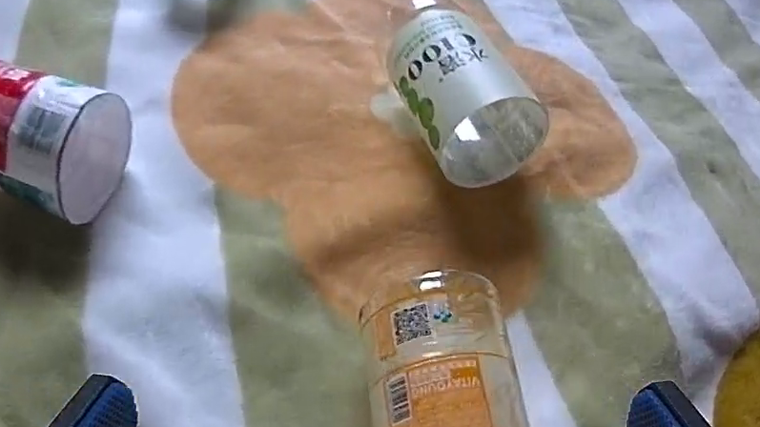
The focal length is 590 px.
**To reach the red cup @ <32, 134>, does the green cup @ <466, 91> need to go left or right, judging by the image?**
left

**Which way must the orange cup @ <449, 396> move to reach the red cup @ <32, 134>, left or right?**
left

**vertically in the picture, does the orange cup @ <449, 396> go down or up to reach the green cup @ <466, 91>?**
up

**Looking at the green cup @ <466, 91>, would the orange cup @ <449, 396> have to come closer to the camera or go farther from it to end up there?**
farther

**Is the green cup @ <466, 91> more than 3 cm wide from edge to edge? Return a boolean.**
true

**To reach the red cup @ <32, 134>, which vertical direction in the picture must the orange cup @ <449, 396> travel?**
up

